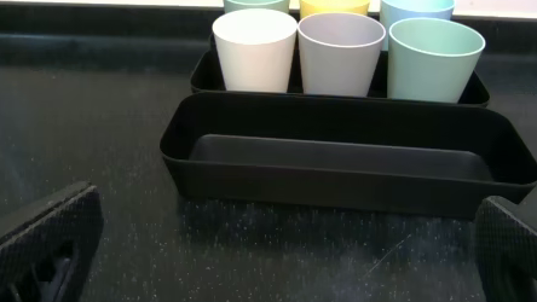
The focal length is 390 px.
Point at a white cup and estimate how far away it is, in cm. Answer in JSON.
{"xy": [255, 32], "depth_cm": 41.5}
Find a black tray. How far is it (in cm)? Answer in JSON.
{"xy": [341, 152], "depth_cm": 35.1}
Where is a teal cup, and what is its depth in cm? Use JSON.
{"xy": [440, 74], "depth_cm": 34.6}
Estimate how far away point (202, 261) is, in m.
0.259
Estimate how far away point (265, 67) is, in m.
0.368
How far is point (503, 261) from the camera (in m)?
0.085
